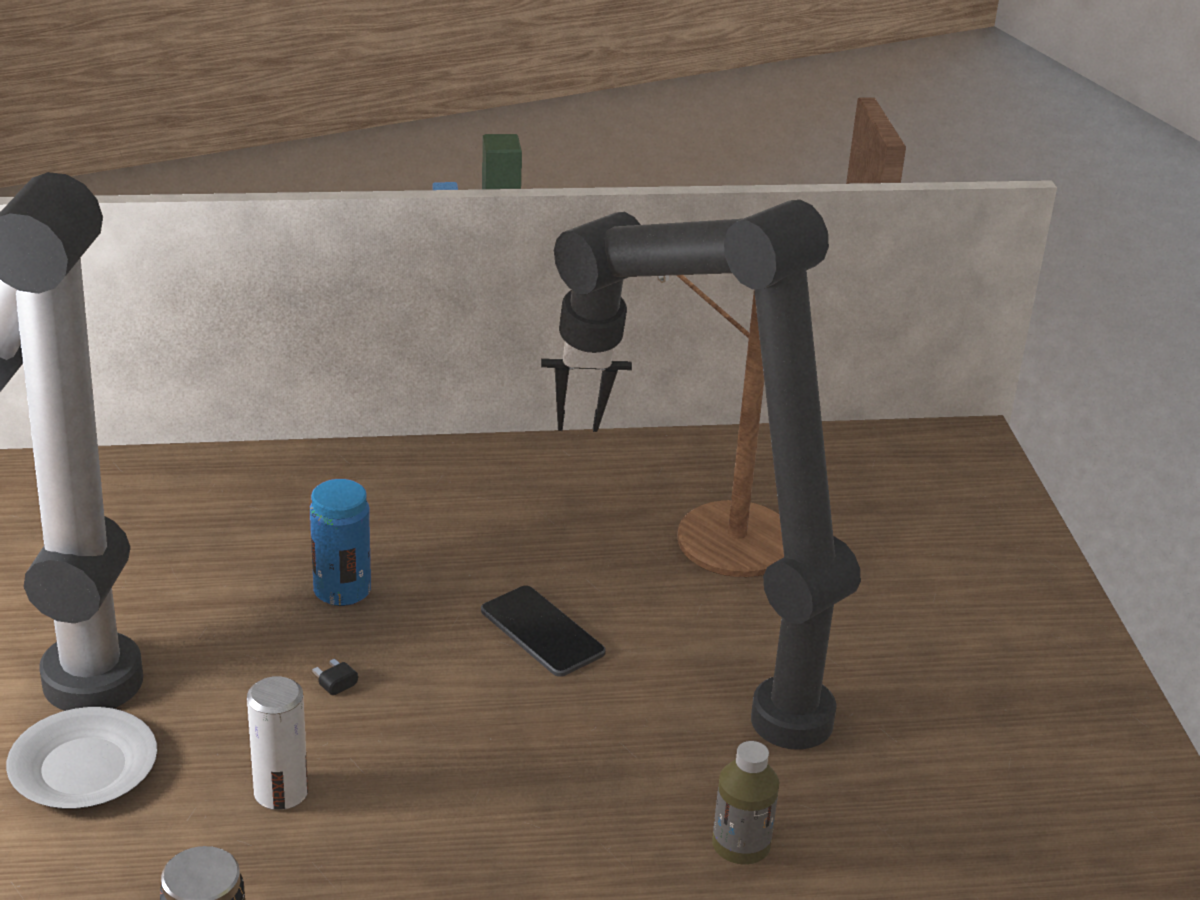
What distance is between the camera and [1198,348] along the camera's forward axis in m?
4.288

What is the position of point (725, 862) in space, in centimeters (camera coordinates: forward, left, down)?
(182.1, -12.2, 40.0)

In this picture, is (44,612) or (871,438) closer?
(44,612)

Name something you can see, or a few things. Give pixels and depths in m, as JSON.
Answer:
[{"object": "phone", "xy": [543, 630], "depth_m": 2.088}, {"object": "jar", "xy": [340, 542], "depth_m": 2.064}]

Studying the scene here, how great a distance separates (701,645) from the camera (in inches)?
82.41

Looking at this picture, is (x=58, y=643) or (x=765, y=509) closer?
(x=58, y=643)

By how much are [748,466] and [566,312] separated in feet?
1.148

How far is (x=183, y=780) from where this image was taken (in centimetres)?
187.8

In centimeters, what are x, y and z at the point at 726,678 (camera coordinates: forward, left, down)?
(204.8, -13.8, 24.9)

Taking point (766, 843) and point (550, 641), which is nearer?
point (766, 843)

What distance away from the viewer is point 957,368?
8.121 feet

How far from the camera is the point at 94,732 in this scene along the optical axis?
6.297ft

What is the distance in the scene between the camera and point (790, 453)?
1808 mm

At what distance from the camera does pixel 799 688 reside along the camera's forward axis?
193.2 cm

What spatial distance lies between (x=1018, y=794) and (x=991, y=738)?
0.084m

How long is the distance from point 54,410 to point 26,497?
53.9cm

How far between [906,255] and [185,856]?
121.1 cm

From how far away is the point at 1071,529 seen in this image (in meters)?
3.668
